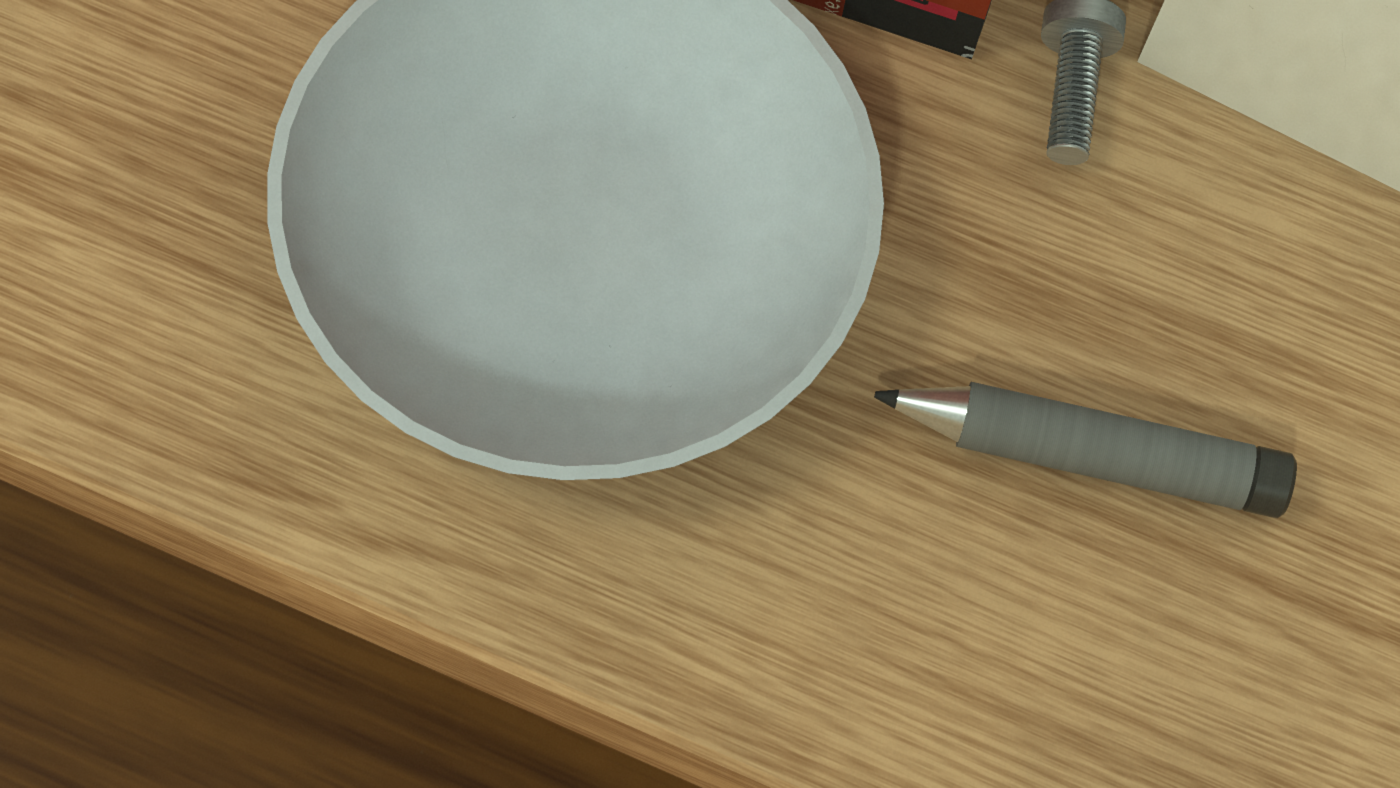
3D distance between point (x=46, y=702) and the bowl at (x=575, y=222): 71.0 cm
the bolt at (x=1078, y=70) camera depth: 60.3 cm
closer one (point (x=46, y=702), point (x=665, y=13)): point (x=665, y=13)
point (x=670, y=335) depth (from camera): 58.5 cm
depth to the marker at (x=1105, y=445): 57.0 cm
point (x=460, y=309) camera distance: 58.4 cm
